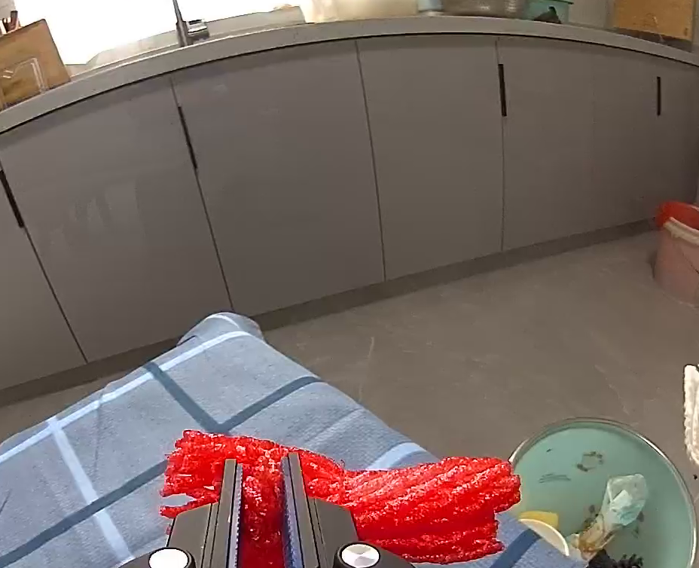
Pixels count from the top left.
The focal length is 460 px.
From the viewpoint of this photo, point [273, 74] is 37.6 inches away.
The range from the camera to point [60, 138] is 33.0 inches.
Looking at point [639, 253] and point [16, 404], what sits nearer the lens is point [16, 404].
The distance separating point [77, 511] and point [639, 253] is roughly 72.4 inches.
